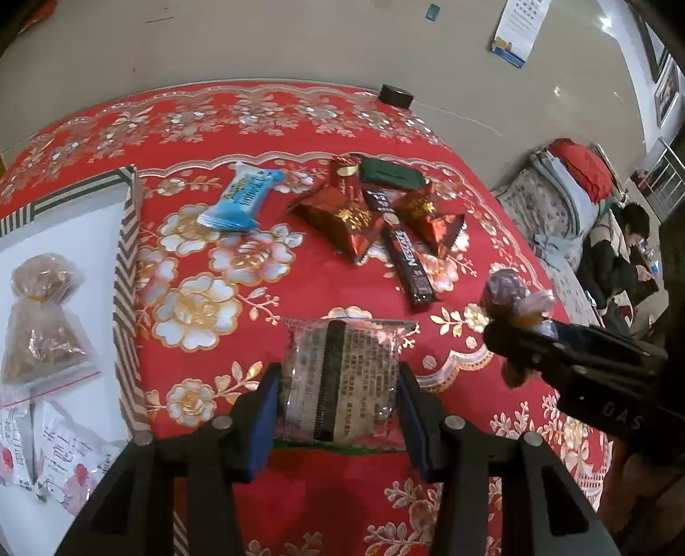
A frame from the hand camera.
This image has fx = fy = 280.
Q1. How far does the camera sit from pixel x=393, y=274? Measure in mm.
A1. Its depth is about 229 mm.

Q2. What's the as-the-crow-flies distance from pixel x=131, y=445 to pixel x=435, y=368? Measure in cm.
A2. Looks like 19.2 cm.

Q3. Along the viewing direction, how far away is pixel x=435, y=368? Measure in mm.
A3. 190 mm, roughly.

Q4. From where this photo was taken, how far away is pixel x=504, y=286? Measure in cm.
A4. I'd estimate 14.0 cm.

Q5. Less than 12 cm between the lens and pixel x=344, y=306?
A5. No.

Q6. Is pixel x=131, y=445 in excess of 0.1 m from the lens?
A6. No.

